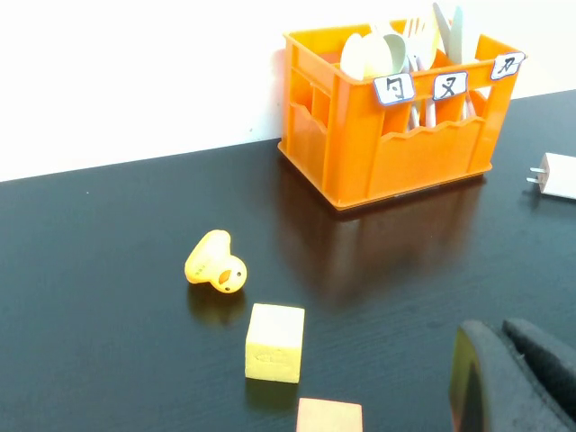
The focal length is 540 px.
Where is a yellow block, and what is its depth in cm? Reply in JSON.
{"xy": [276, 326], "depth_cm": 37.5}
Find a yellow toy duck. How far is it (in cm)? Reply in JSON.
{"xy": [211, 263], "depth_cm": 43.1}
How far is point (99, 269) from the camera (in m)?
0.47
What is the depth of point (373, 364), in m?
0.40
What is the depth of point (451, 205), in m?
0.58
